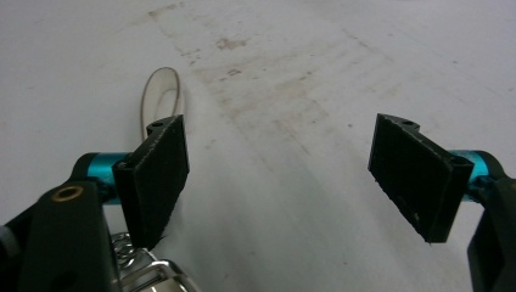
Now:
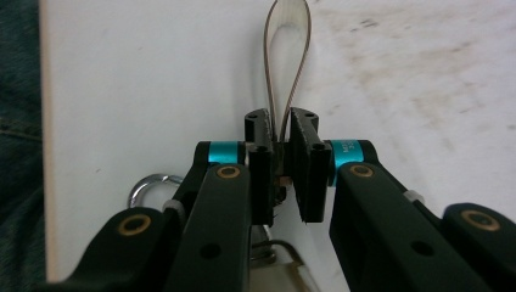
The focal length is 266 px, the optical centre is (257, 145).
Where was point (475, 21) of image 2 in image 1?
[313, 55]
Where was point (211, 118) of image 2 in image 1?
hidden
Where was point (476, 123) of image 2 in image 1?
[324, 128]
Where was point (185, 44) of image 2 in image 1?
[81, 119]
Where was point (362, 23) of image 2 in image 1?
[228, 73]
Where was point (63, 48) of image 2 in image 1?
out of view
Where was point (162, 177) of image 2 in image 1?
hidden
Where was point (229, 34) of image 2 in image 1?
[119, 104]
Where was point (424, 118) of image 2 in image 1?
[284, 134]
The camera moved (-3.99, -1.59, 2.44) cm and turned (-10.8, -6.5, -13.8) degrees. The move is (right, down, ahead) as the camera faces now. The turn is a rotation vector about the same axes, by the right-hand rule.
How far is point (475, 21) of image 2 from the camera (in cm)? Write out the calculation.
Same point in image 1: (313, 55)
Lens distortion: small
Corrected for the turn = (313, 55) rotated by (10.8, 6.5, 13.8) degrees = (381, 13)
Parallax in x = 381 - 475 = -94 px
Pixels from centre = 381 - 257 = 124 px
Depth = (focal length * move right - pixels from centre * move ahead) / parallax = (266 * (-3.99) - 124 * 2.44) / (-94) = (-1061.34 - 302.56) / (-94) = -1363.9 / (-94) = 14.5 cm
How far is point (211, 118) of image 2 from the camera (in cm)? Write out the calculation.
Same point in image 1: hidden, so can't triangulate
Depth by eye: about 11.9 cm
